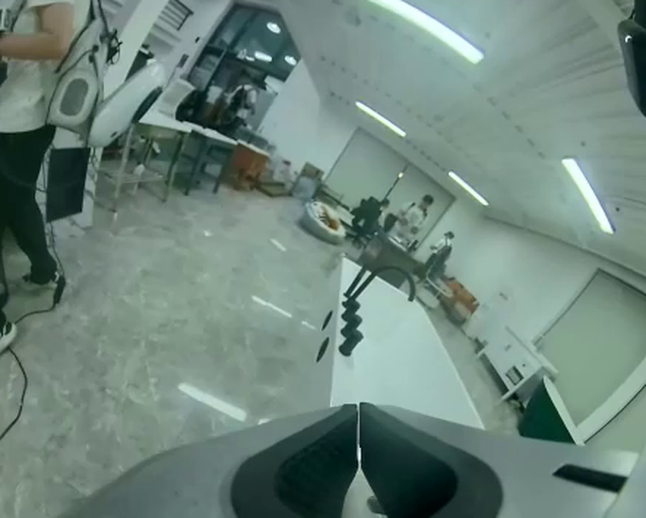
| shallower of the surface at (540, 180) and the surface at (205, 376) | the surface at (205, 376) |
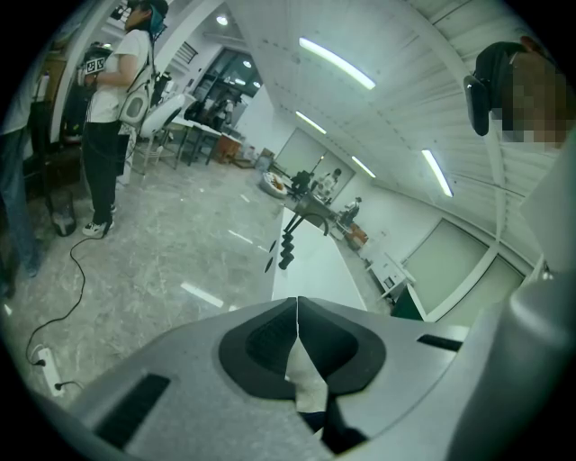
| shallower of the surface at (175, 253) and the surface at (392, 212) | the surface at (175, 253) |
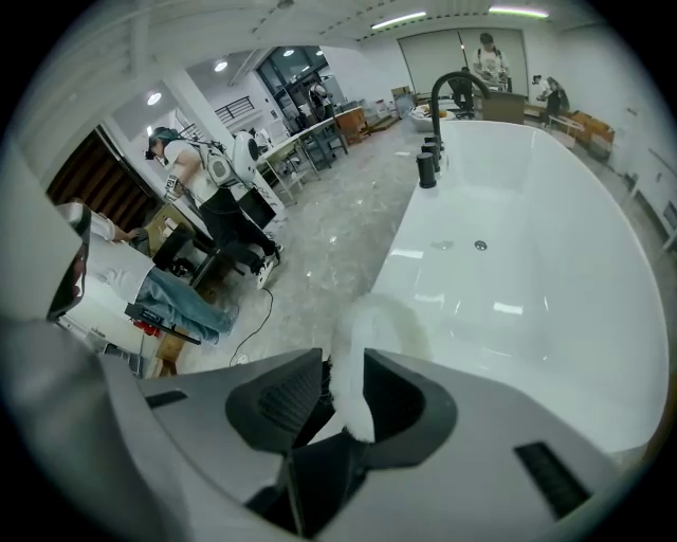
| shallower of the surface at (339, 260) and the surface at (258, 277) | the surface at (339, 260) |
